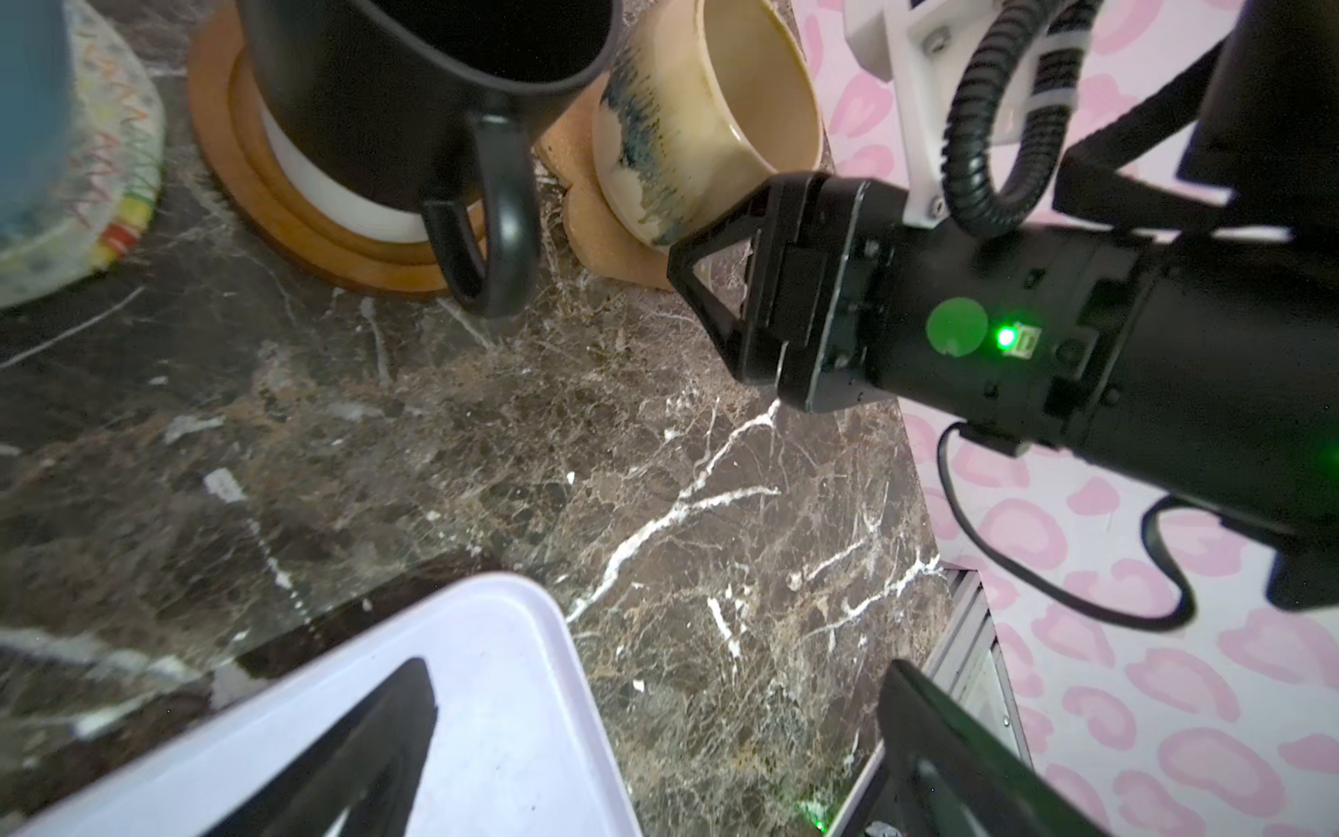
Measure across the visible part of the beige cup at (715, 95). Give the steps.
Physical span ≈ 10.8 cm
Edges: (594, 160), (799, 51)
Span in the image = sqrt((799 - 594)^2 + (160 - 51)^2) = 232 px
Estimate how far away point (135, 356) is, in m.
0.139
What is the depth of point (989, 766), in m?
0.066
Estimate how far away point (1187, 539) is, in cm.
39.0
